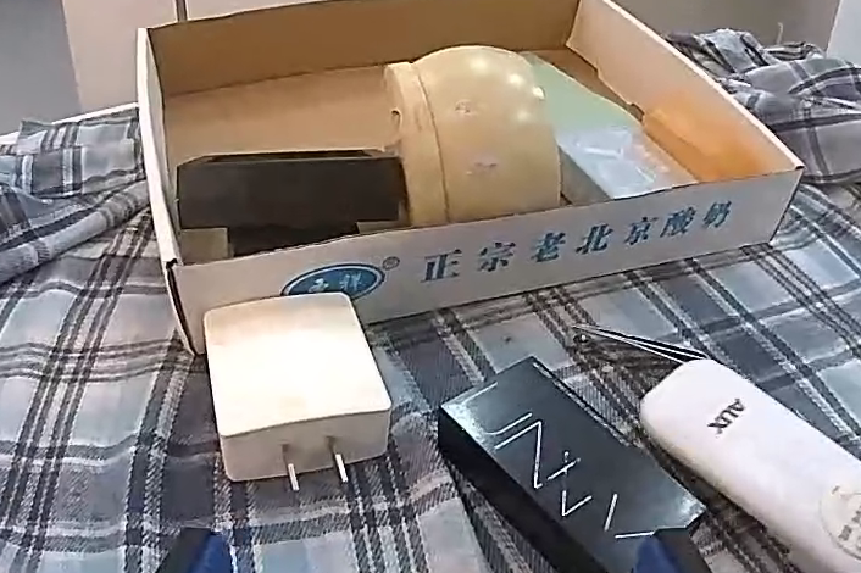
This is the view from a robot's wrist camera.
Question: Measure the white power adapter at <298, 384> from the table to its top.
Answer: 0.021 m

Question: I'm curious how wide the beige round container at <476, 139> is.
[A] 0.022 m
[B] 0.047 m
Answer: B

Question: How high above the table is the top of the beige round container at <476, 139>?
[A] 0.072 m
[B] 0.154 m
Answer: A

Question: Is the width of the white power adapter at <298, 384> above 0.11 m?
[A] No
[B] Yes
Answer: A

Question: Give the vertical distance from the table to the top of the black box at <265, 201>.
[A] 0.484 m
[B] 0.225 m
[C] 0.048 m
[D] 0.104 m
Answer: C

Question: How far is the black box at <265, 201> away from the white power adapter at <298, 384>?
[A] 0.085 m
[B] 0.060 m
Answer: B

